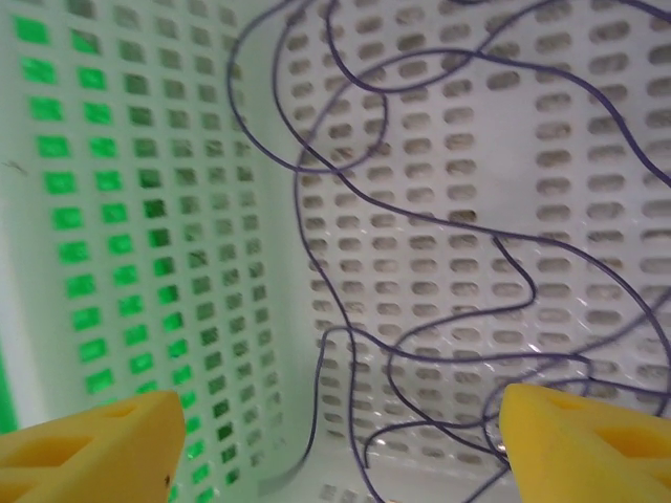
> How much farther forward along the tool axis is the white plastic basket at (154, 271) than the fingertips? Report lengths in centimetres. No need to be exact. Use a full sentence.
In the gripper's forward direction, the gap from the tips to the white plastic basket at (154, 271) measures 6 centimetres.
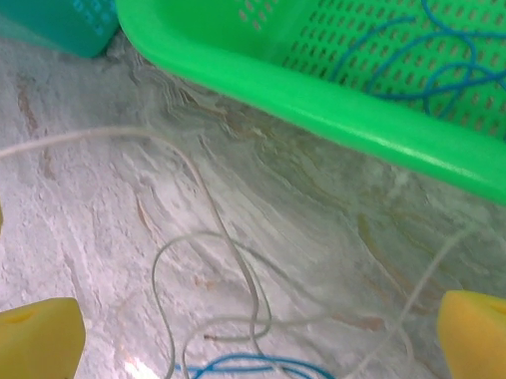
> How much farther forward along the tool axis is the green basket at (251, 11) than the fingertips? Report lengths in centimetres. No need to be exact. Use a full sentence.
In the gripper's forward direction, the gap from the tips to the green basket at (251, 11) measures 17 centimetres.
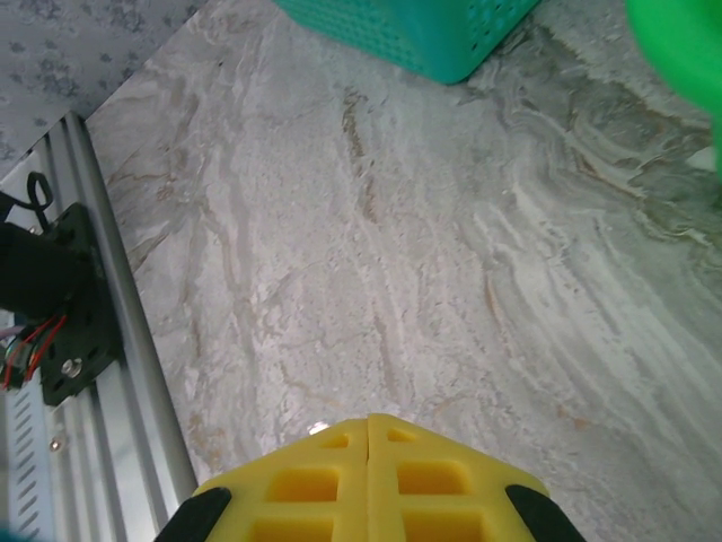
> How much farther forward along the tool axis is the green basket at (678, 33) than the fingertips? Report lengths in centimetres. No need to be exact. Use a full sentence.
In the gripper's forward direction, the gap from the tips to the green basket at (678, 33) measures 6 centimetres.
